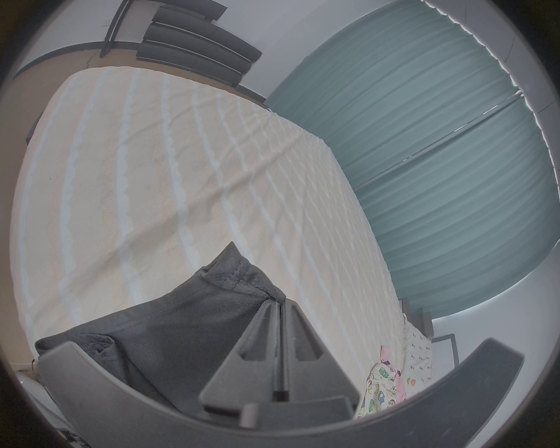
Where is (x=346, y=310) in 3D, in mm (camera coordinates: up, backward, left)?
(-242, -369, -190)

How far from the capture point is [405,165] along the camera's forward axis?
103.0cm

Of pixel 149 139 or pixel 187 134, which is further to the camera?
pixel 187 134

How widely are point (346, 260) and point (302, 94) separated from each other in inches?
75.41

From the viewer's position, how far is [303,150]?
62.2 centimetres

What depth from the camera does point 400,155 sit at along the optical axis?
41.01 inches

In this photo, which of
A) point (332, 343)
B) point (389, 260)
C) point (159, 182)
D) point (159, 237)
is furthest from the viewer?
point (389, 260)

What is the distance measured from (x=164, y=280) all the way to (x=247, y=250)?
0.409 feet

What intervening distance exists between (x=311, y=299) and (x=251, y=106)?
606 millimetres

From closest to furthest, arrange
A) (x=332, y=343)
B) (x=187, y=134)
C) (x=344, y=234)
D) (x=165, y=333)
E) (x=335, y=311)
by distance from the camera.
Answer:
1. (x=165, y=333)
2. (x=187, y=134)
3. (x=332, y=343)
4. (x=335, y=311)
5. (x=344, y=234)

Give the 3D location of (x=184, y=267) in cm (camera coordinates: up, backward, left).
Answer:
(-5.1, -15.6, 11.0)

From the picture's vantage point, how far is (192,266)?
16.3cm

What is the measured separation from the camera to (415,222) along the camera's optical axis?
3.557 ft

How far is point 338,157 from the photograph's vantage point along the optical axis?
139.9 cm

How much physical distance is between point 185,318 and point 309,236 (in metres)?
0.313

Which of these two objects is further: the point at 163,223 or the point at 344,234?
the point at 344,234

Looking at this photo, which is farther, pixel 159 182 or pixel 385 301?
pixel 385 301

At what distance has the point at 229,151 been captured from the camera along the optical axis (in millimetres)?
287

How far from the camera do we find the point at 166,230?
154 millimetres

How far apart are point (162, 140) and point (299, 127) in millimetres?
733

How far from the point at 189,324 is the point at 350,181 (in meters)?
1.556

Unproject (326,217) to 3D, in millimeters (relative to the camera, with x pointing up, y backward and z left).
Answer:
(22, -494, -157)

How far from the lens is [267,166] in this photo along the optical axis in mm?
360
